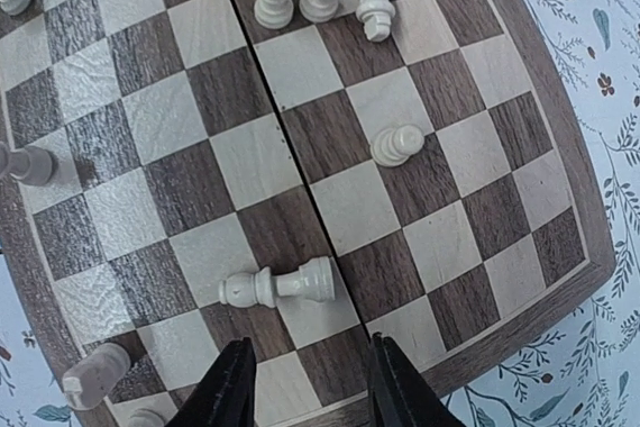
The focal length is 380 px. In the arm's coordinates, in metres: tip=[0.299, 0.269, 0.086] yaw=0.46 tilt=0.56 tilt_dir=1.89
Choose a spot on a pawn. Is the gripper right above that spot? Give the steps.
Pawn: pixel (394, 145)
Where the gripper would land: (298, 307)
Gap right in the picture ≈ 0.033 m
Gap up in the picture ≈ 0.060 m
Picture right, in the arm's axes = (cos(yaw), sin(yaw)) = (cos(0.46), sin(0.46)) = (0.896, 0.444)
Picture up, in the arm's axes = (-sin(yaw), cos(yaw)) = (-0.444, 0.896)
Move = gap right · picture right + gap up · picture up = 0.033 · (0.896, 0.444) + 0.060 · (-0.444, 0.896) = (0.003, 0.068) m
New position = tip + move = (0.299, 0.269) + (0.003, 0.068) = (0.302, 0.337) m
Length of the move = √(0.003² + 0.068²) = 0.068 m
Lined up (within 0.02 m)? 0.068 ≥ 0.02, so no
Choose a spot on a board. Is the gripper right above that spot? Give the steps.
Board: pixel (207, 134)
Where the gripper would land: (298, 307)
Gap right in the picture ≈ -0.034 m
Gap up in the picture ≈ 0.068 m
Picture right, in the arm's axes = (cos(yaw), sin(yaw)) = (cos(0.46), sin(0.46)) = (0.896, 0.444)
Picture up, in the arm's axes = (-sin(yaw), cos(yaw)) = (-0.444, 0.896)
Move = gap right · picture right + gap up · picture up = -0.034 · (0.896, 0.444) + 0.068 · (-0.444, 0.896) = (-0.061, 0.046) m
New position = tip + move = (0.299, 0.269) + (-0.061, 0.046) = (0.238, 0.315) m
Length of the move = √((-0.061)² + 0.046²) = 0.076 m
Lined up (within 0.02 m)? 0.076 ≥ 0.02, so no
